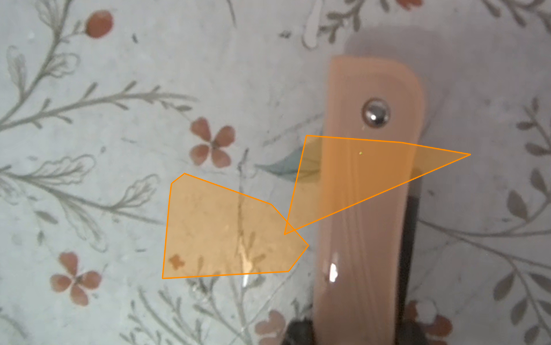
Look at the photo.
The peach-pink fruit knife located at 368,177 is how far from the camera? 9.1 centimeters
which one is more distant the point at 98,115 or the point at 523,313 the point at 98,115
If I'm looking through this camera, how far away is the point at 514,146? 8.2 centimeters
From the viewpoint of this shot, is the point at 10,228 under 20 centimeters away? yep
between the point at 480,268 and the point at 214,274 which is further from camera the point at 214,274
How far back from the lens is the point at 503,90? 8.0 centimeters
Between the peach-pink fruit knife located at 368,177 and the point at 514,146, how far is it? 3.5 centimeters
